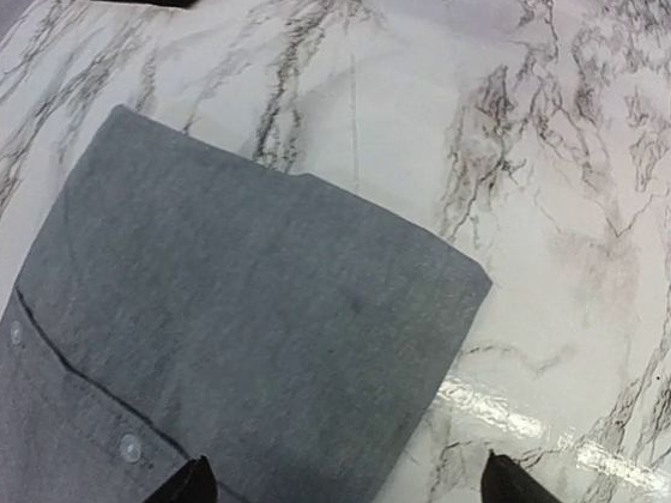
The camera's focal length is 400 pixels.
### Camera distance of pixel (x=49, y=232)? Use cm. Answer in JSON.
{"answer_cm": 17.1}

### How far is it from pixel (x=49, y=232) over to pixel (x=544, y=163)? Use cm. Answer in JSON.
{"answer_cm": 25.2}

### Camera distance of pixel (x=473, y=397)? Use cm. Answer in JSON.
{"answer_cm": 15.7}

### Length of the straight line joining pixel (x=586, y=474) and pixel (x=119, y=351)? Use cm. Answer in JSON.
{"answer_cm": 21.7}

